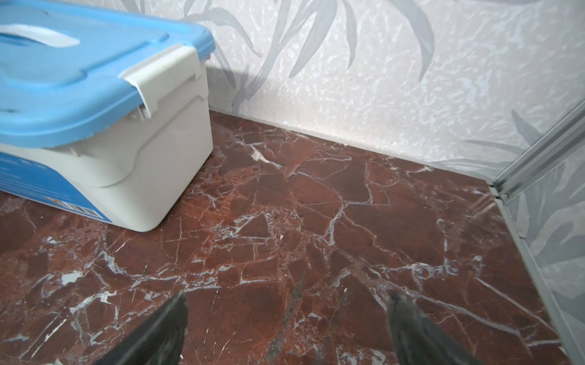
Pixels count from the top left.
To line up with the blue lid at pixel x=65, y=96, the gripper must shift left.
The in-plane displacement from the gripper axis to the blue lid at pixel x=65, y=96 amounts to 15.6 centimeters left and 7.4 centimeters up.
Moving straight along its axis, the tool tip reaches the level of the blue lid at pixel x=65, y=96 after 9.9 centimeters.
